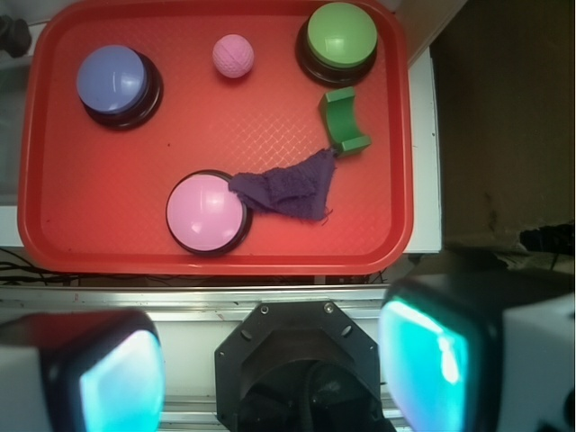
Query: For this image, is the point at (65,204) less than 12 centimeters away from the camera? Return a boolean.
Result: False
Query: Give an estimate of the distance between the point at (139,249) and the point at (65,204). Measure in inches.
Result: About 3.8 inches, straight-line.
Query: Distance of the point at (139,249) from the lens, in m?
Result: Roughly 0.307 meters.
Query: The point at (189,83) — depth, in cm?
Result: About 31.5 centimeters.
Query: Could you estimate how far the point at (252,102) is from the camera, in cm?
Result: Roughly 31.5 centimeters from the viewpoint.
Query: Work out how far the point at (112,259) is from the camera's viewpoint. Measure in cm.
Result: About 30.4 centimeters.
